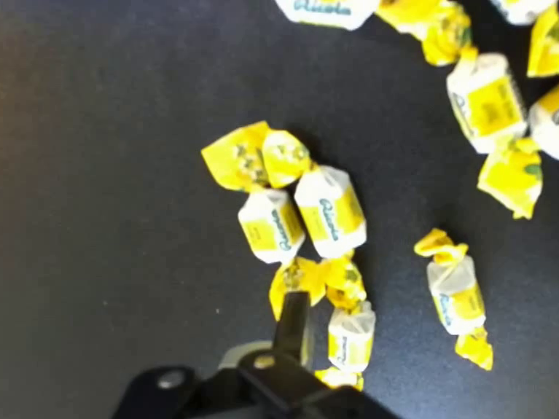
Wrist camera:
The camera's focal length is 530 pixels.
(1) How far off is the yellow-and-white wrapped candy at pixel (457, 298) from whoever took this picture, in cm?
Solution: 17 cm
